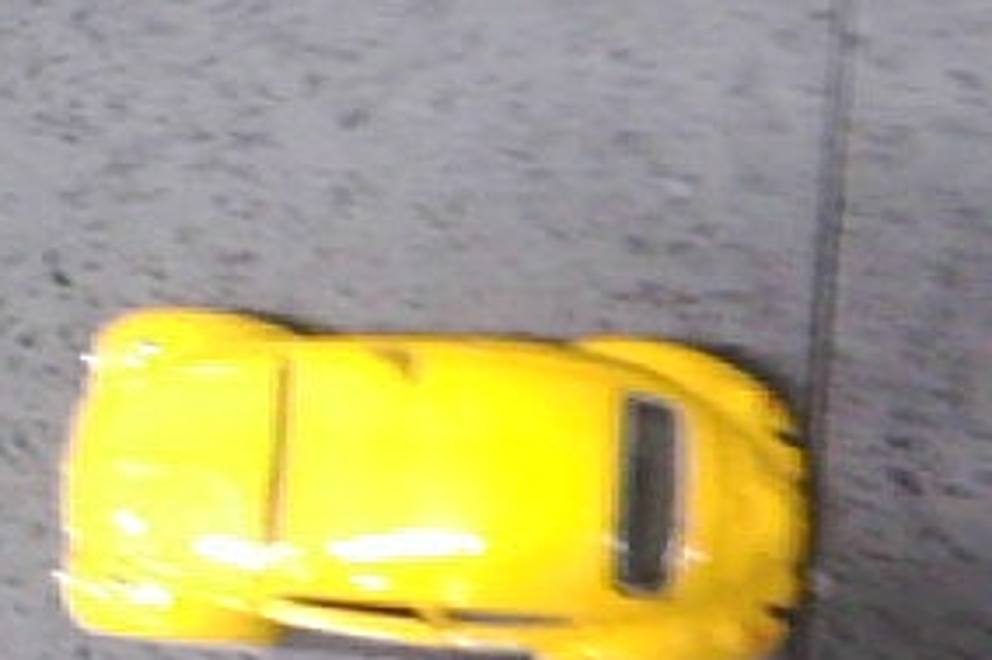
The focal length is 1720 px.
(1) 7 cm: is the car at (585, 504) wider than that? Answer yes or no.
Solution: no
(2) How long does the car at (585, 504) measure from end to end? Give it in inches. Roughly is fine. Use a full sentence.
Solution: Taking its longest dimension, the car at (585, 504) measures about 4 in.
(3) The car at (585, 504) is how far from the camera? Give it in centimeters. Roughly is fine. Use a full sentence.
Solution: From the viewpoint of this photo, the car at (585, 504) is 22 cm away.
